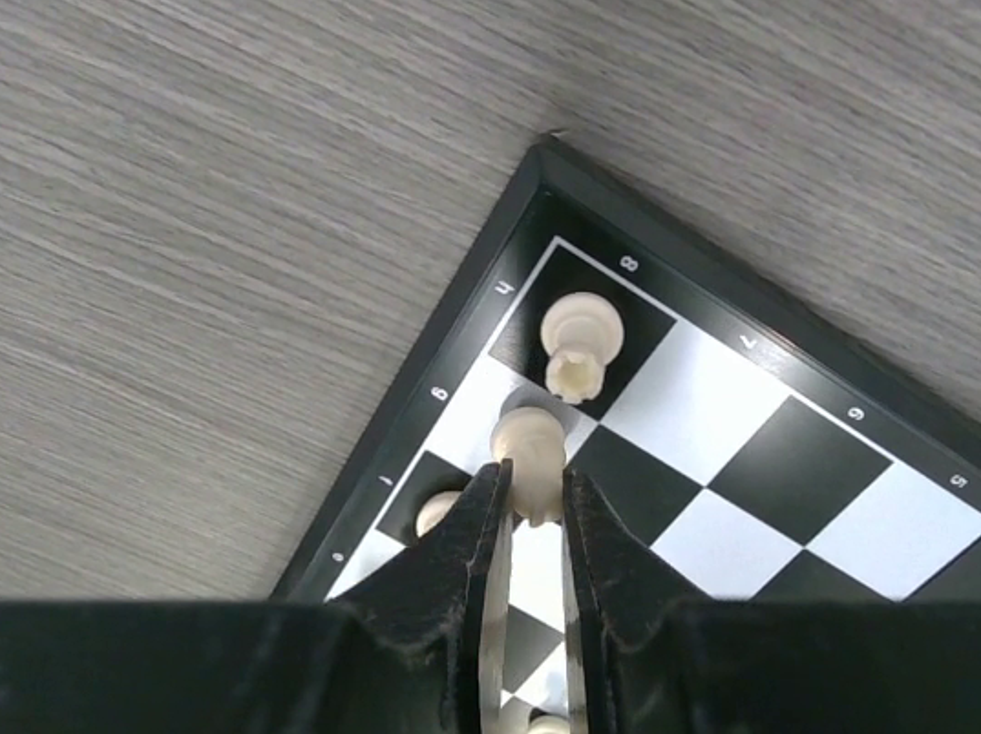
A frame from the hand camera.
direction to move the white pawn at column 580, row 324 to reach the board at column 768, row 455, left or right: right
the on-screen vertical direction for getting the board at column 768, row 455 to the white pawn is up
